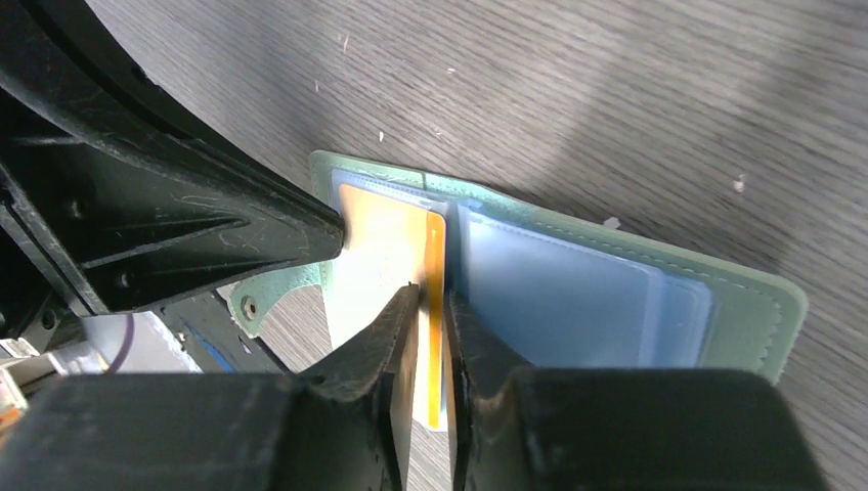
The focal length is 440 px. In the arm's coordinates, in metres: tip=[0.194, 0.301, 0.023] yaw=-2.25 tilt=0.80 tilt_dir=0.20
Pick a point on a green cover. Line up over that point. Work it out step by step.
Green cover: pixel (761, 304)
Where the gripper would land: (429, 295)
Gap right in the image ~ 0.087 m
Gap up in the image ~ 0.026 m, after correcting for the viewing angle (in raw pixels, the point is below the landing spot)
Image right, in the arm's axes = (cos(yaw), sin(yaw)) = (cos(-2.25), sin(-2.25)) = (-0.628, -0.778)
Image up, in the arm's axes = (-sin(yaw), cos(yaw)) = (0.778, -0.628)
Move = gap right * image right + gap up * image up = 0.087 * (-0.628, -0.778) + 0.026 * (0.778, -0.628) = (-0.034, -0.084) m
New position = tip + move = (0.194, 0.301) + (-0.034, -0.084) = (0.160, 0.217) m
Distance to move = sqrt((-0.034)**2 + (-0.084)**2) = 0.091 m
Lined up already (within 0.02 m)? 0.091 >= 0.02, so no
